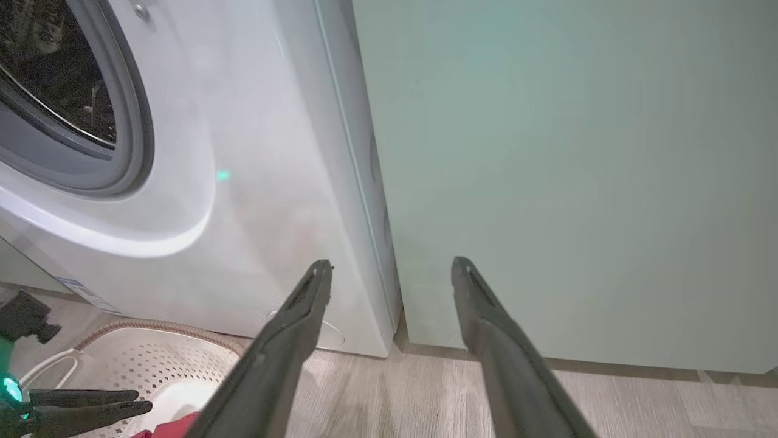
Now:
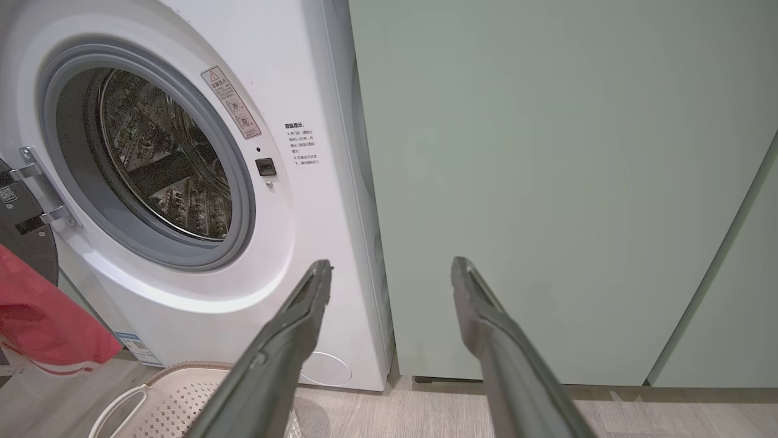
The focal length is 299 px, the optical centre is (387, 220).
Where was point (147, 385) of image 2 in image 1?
[76, 350]
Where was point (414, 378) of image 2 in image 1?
[428, 345]
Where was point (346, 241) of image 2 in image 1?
[302, 137]
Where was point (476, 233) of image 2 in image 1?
[592, 113]
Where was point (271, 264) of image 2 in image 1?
[194, 187]
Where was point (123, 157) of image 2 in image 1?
out of view
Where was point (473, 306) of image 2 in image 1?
on the gripper
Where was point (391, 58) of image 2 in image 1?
out of view
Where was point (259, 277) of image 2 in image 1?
[185, 207]
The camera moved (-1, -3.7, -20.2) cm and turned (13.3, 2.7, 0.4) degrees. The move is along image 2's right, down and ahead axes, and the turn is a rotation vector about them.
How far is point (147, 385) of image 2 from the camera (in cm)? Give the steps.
In image 1: (76, 350)
Lens distortion: too large to triangulate
Estimated depth ~ 50.8 cm
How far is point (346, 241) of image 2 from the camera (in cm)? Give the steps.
In image 1: (302, 137)
Lens distortion: small
Corrected for the turn = (302, 137) rotated by (-13.3, -2.7, -0.4) degrees = (290, 208)
Parallax in x = 290 - 346 = -56 px
Pixels from centre = 290 - 387 = -97 px
Depth = (focal length * move right - pixels from centre * move ahead) / parallax = (299 * (-1) - (-97) * (-20.2)) / (-56) = (-299 - 1959.4) / (-56) = -2258.4 / (-56) = 40.3 cm
